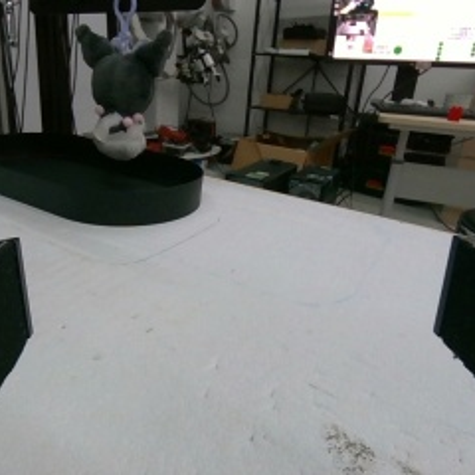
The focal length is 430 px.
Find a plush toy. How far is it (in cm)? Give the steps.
Pixel: (125, 70)
Edges: (114, 157), (122, 52)
Apparent size = sqrt((122 - 114)^2 + (157 - 52)^2) = 105 px
Actual size ≈ 10.3 cm
Depth = focal length * actual size / apparent size = 430 * 10.3 / 105 = 42.2 cm
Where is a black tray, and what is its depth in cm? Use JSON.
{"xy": [0, 169], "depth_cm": 40.1}
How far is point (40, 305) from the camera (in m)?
0.242
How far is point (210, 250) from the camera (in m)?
0.322
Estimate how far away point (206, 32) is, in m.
2.984
